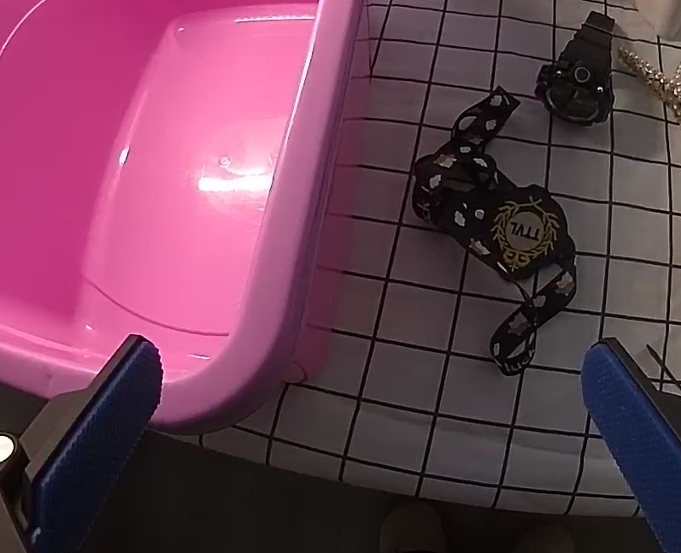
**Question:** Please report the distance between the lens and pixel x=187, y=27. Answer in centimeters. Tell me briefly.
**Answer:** Looking through the camera, pixel x=187, y=27 is about 43.5 cm away.

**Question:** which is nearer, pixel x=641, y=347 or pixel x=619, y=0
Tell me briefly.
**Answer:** In the depth comparison of pixel x=641, y=347 and pixel x=619, y=0, the closer one is pixel x=641, y=347.

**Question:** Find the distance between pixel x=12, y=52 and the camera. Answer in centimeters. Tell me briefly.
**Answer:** Pixel x=12, y=52 sits 27.7 cm from the camera.

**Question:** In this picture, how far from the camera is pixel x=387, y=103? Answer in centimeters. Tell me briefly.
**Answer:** Pixel x=387, y=103 has a depth from the camera of 37.7 cm.

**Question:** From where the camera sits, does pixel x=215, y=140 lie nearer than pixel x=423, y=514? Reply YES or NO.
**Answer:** YES

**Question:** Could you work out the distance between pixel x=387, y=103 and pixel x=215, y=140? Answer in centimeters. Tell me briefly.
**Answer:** A string stretched from pixel x=387, y=103 to pixel x=215, y=140 would measure 13.7 cm.

